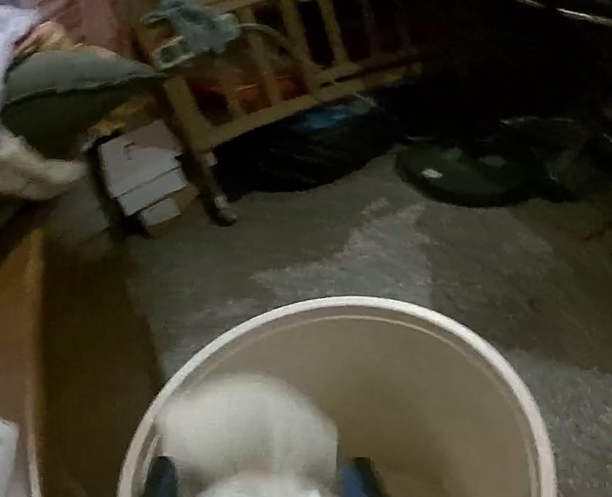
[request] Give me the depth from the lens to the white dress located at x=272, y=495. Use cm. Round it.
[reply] Approximately 10 cm
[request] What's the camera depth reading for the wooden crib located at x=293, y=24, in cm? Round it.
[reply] Approximately 87 cm
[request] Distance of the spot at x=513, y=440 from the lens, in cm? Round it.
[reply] Approximately 23 cm
